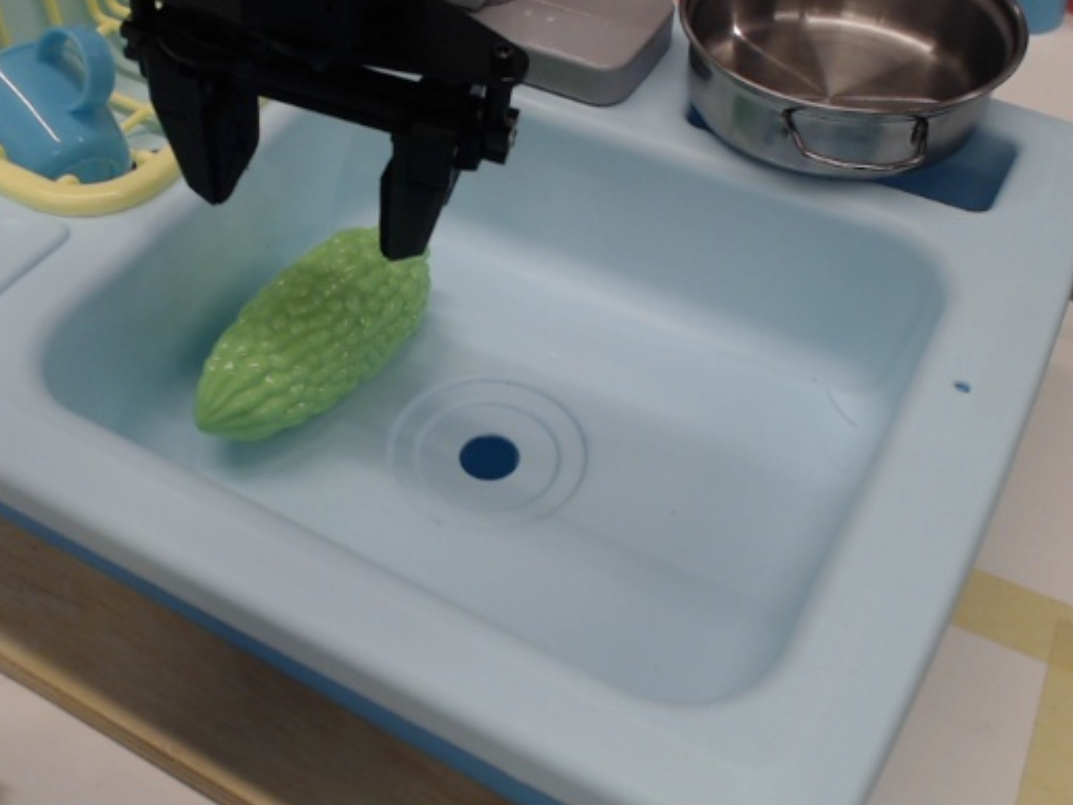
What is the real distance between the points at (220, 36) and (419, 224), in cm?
6.7
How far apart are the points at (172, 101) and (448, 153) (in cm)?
7.1
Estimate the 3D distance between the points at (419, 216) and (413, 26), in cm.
4.8
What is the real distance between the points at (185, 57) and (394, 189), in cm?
5.9
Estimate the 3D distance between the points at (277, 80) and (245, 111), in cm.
3.7
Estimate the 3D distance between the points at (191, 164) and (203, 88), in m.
0.026
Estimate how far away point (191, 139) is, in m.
0.322
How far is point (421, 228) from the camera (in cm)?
32.1
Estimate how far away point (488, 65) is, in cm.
28.8
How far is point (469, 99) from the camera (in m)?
0.301
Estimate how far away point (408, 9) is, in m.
0.298
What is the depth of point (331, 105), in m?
0.311
